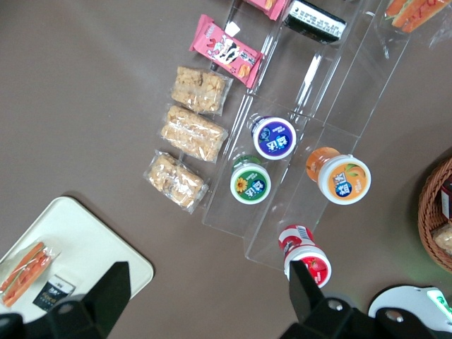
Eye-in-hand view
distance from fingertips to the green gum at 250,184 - 215mm.
